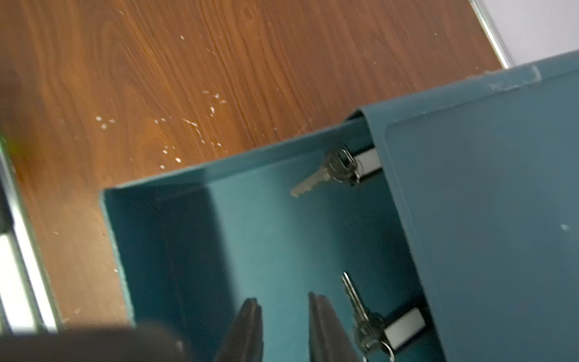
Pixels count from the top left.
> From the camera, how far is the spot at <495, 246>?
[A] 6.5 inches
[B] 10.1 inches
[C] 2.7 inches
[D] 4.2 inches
A
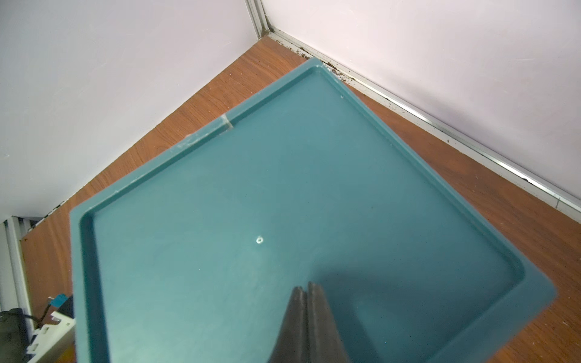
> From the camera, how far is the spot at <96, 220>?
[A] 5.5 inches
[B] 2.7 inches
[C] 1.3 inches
A
